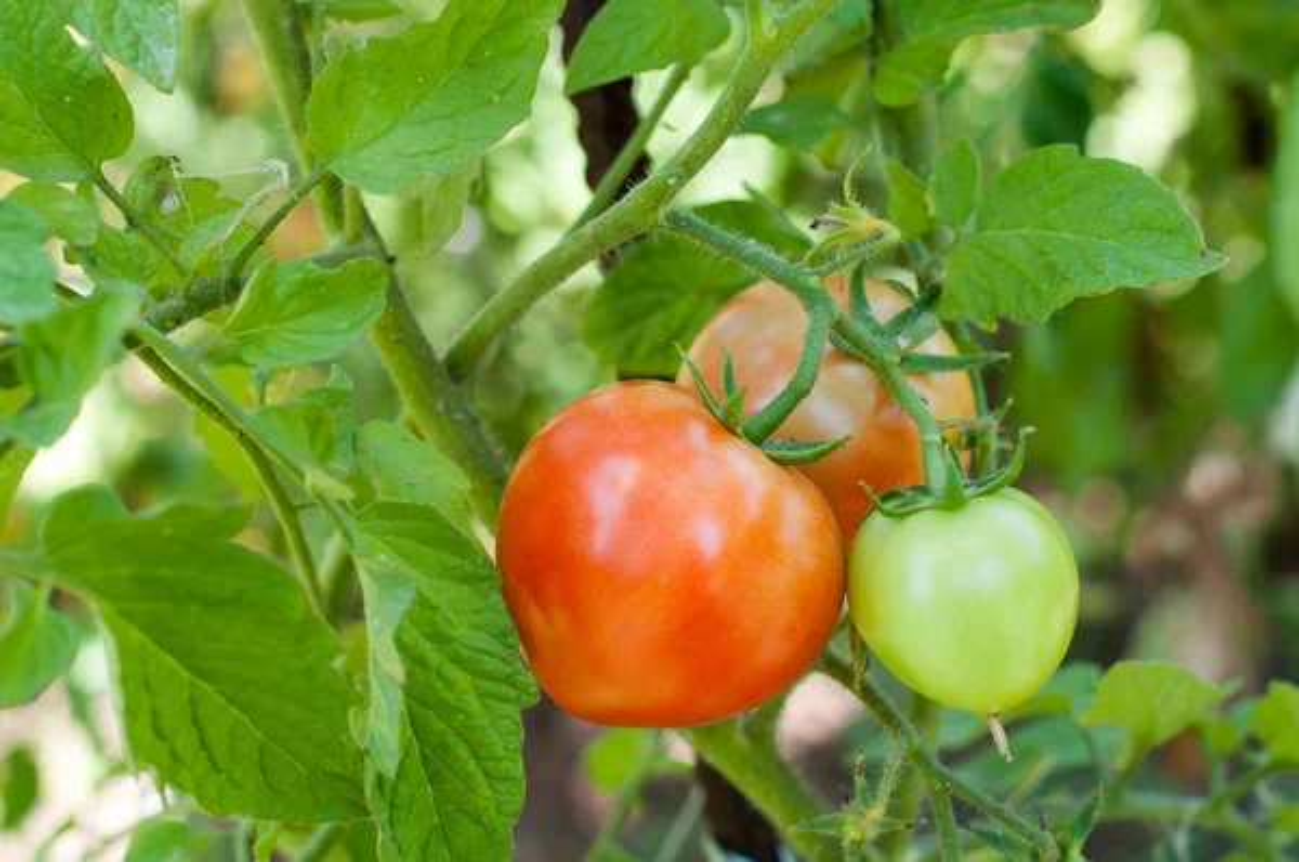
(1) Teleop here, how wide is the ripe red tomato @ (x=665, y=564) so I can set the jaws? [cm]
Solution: About 7.6 cm
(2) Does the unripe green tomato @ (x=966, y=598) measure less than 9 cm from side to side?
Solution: Yes
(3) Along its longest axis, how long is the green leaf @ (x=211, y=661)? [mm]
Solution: About 79 mm
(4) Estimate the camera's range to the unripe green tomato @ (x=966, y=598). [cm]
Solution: About 46.4 cm
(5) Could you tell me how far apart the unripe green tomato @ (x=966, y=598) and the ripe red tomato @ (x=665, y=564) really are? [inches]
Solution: About 2.5 in
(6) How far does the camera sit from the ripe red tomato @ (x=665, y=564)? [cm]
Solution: About 47.9 cm
